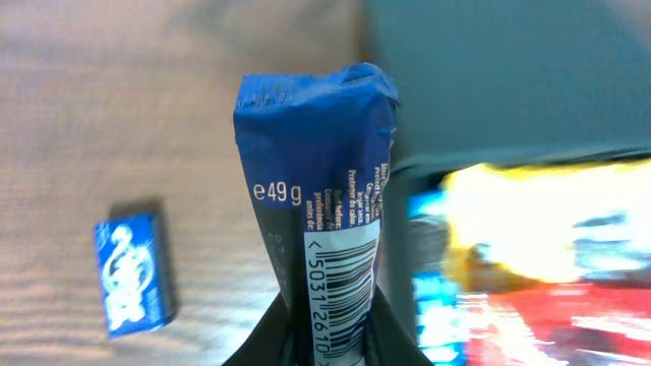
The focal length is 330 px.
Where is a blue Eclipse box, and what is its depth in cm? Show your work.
Position in the image: (127, 240)
Endpoints: (124, 217), (141, 330)
Span in pixels = sqrt((141 - 124)^2 + (330 - 217)^2) = 114 px
Real span ≈ 7.5 cm
Depth = focal length * real span / span in pixels = 330 * 7.5 / 114 = 21.7 cm
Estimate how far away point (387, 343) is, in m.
0.061
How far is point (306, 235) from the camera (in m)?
0.062
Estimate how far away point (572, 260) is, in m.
0.195
